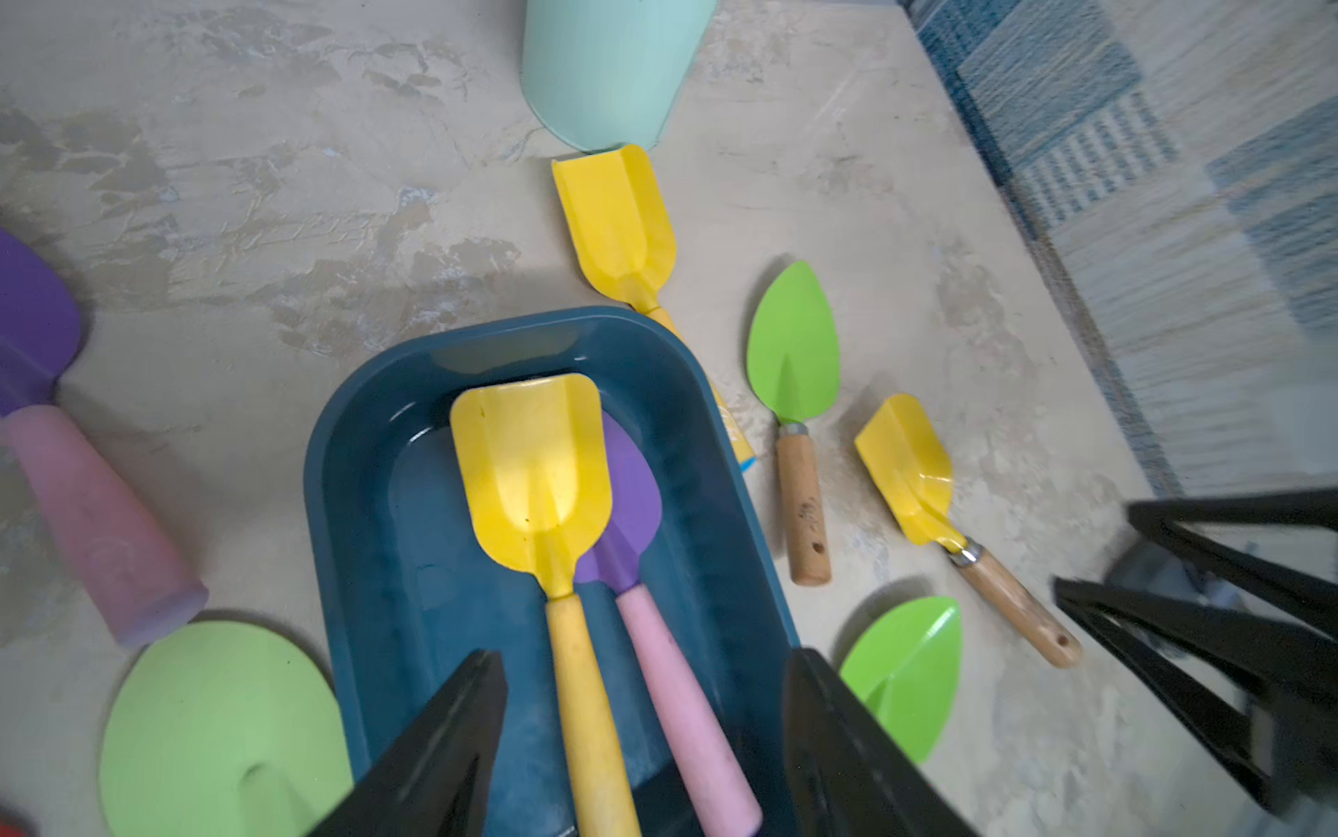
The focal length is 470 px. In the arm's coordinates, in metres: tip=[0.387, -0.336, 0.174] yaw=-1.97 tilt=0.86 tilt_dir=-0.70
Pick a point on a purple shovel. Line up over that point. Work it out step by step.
Purple shovel: pixel (636, 499)
Spot straight below the gripper: (552, 621)
Error right in the image ≈ 0.040 m
Error up in the image ≈ 0.055 m
Image right, in the arm's axes = (cos(yaw), sin(yaw)) = (cos(-1.97), sin(-1.97)) = (-0.389, -0.921)
Image up, in the arm's axes = (-sin(yaw), cos(yaw)) = (0.921, -0.389)
Move = error right × image right + error up × image up = 0.040 × (-0.389, -0.921) + 0.055 × (0.921, -0.389) = (0.035, -0.058) m
New position = tip + move = (0.387, -0.336) + (0.035, -0.058) = (0.422, -0.394) m
Distance to move = √(0.035² + (-0.058)²) = 0.068 m
Already lined up (within 0.02 m)? 0.068 ≥ 0.02, so no
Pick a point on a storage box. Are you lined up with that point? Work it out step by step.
Storage box: pixel (354, 508)
Spot straight below the gripper: (552, 621)
Error right in the image ≈ -0.084 m
Error up in the image ≈ 0.042 m
Image right, in the arm's axes = (cos(yaw), sin(yaw)) = (cos(-1.97), sin(-1.97)) = (-0.389, -0.921)
Image up, in the arm's axes = (-sin(yaw), cos(yaw)) = (0.921, -0.389)
Move = error right × image right + error up × image up = -0.084 × (-0.389, -0.921) + 0.042 × (0.921, -0.389) = (0.071, 0.061) m
New position = tip + move = (0.387, -0.336) + (0.071, 0.061) = (0.458, -0.275) m
Distance to move = √(0.071² + 0.061²) = 0.094 m
Lined up (within 0.02 m)? 0.094 ≥ 0.02, so no
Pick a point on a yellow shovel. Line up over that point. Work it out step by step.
Yellow shovel: pixel (532, 471)
Spot straight below the gripper: (552, 621)
Error right in the image ≈ -0.015 m
Error up in the image ≈ 0.064 m
Image right, in the arm's axes = (cos(yaw), sin(yaw)) = (cos(-1.97), sin(-1.97)) = (-0.389, -0.921)
Image up, in the arm's axes = (-sin(yaw), cos(yaw)) = (0.921, -0.389)
Move = error right × image right + error up × image up = -0.015 × (-0.389, -0.921) + 0.064 × (0.921, -0.389) = (0.065, -0.011) m
New position = tip + move = (0.387, -0.336) + (0.065, -0.011) = (0.452, -0.347) m
Distance to move = √(0.065² + (-0.011)²) = 0.066 m
Already lined up (within 0.02 m)? 0.066 ≥ 0.02, so no
